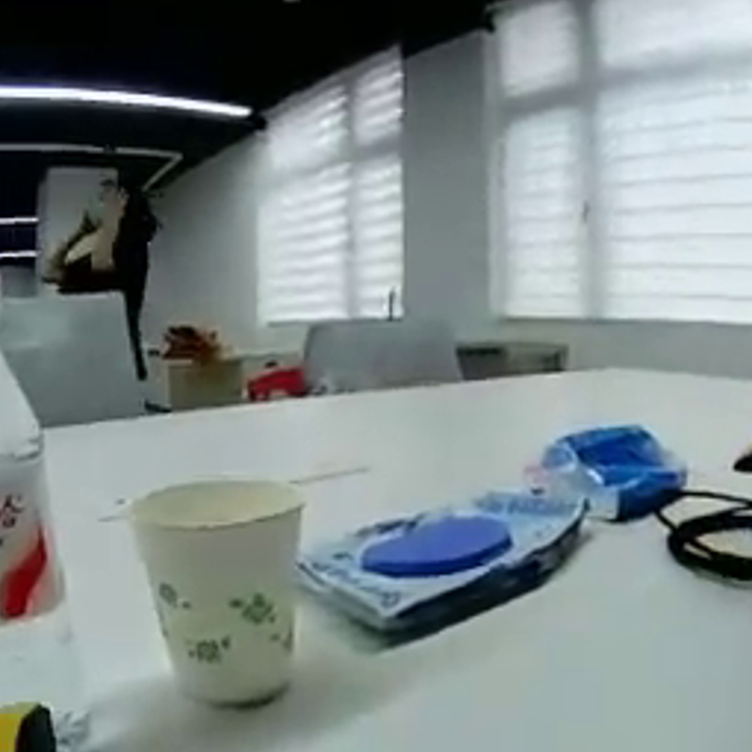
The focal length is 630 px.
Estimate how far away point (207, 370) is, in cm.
320.7
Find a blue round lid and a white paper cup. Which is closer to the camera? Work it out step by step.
Blue round lid: at (449, 544), depth: about 38.1 cm
White paper cup: at (219, 544), depth: about 21.0 cm
Depths: 21.0 < 38.1
Closer to the camera: white paper cup
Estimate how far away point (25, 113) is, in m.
3.572
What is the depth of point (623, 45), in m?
2.309
